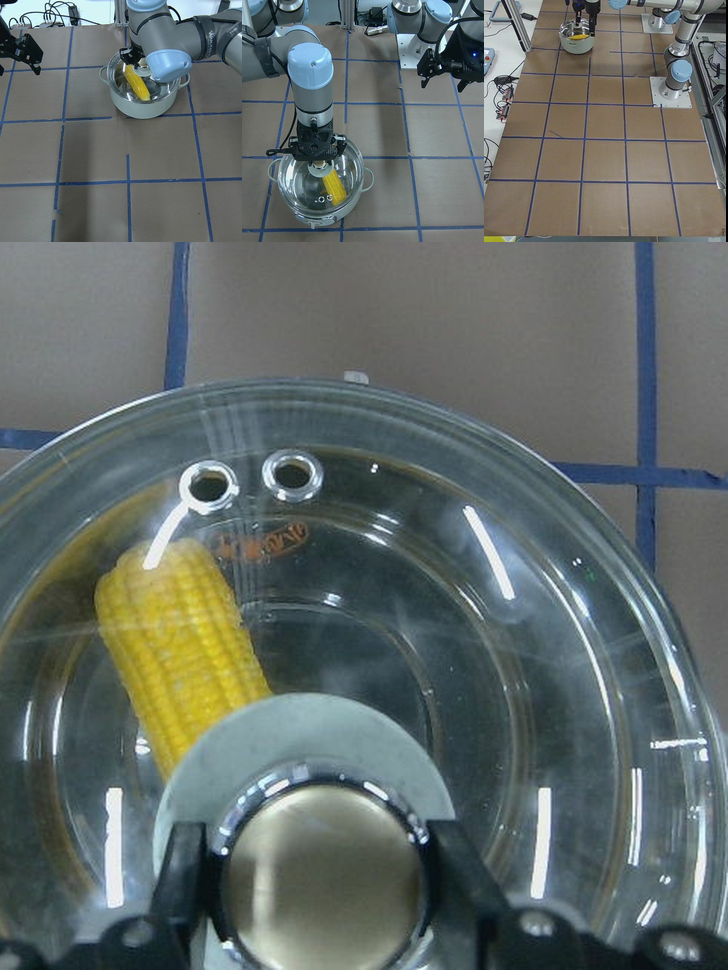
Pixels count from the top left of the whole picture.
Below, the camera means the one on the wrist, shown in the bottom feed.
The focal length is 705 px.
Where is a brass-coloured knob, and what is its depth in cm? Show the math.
Location: (308, 851)
Edge pixels: (224, 878), (423, 878)
Size in the image = 423 - 224 = 199 px
True size: about 3.8 cm
Depth = focal length * true size / size in the image = 705 * 3.8 / 199 = 13.5 cm
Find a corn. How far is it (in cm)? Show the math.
Location: (185, 654)
Edge pixels: (120, 677), (241, 624)
Size in the image = sqrt((241 - 120)^2 + (677 - 624)^2) = 132 px
True size: about 4.7 cm
Depth = focal length * true size / size in the image = 705 * 4.7 / 132 = 25.1 cm
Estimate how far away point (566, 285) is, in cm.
36.2
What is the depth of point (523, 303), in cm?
36.1
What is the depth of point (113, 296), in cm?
35.3
